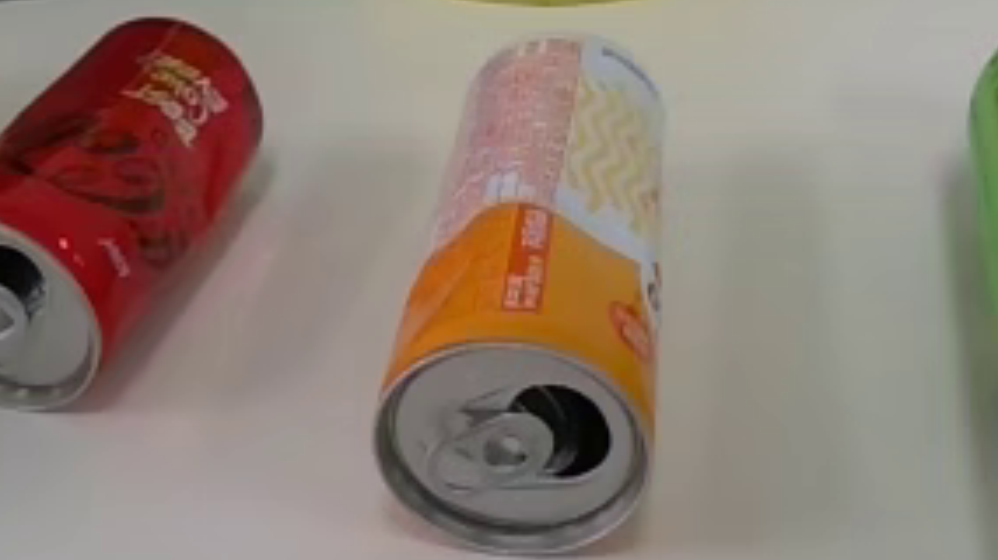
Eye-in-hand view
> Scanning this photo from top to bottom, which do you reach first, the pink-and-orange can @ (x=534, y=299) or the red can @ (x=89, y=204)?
the red can
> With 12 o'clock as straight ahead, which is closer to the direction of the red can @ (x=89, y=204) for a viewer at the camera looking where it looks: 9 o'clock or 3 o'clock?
9 o'clock
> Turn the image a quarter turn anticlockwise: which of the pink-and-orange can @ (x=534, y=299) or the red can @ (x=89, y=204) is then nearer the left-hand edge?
the red can
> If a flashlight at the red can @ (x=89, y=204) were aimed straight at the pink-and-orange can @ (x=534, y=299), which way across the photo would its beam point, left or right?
right
